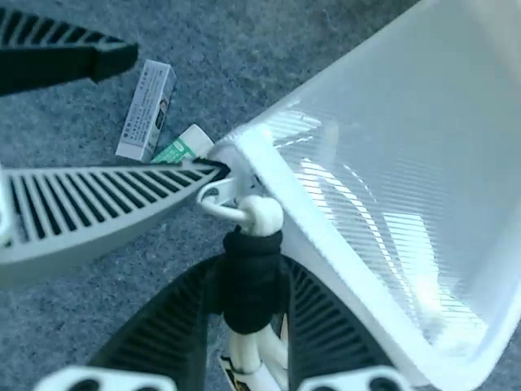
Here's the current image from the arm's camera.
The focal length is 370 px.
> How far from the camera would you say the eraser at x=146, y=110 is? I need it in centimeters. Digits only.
21.5
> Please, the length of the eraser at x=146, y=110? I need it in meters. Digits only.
0.061
